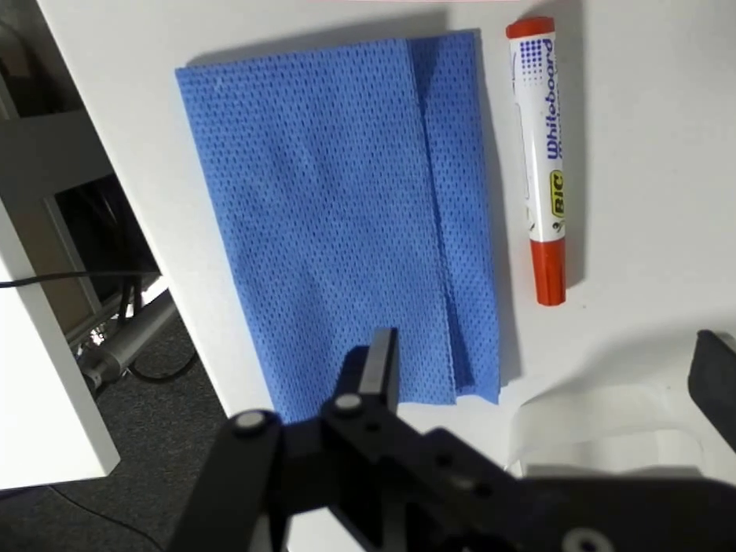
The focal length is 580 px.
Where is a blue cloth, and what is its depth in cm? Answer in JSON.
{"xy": [338, 134], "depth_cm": 26.6}
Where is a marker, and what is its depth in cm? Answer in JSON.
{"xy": [529, 32], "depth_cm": 24.0}
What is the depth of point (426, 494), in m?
0.089
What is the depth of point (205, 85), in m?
0.256
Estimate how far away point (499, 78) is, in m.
0.266
